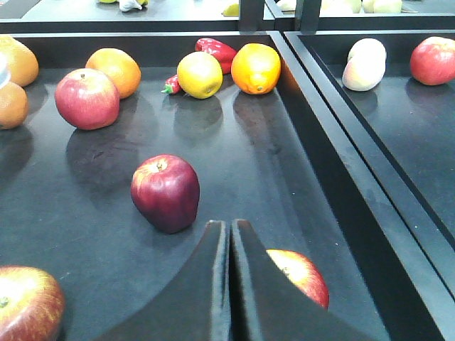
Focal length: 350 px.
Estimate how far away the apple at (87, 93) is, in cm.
55.1
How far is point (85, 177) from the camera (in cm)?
48.4
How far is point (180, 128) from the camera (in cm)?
58.7
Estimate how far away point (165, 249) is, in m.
0.387
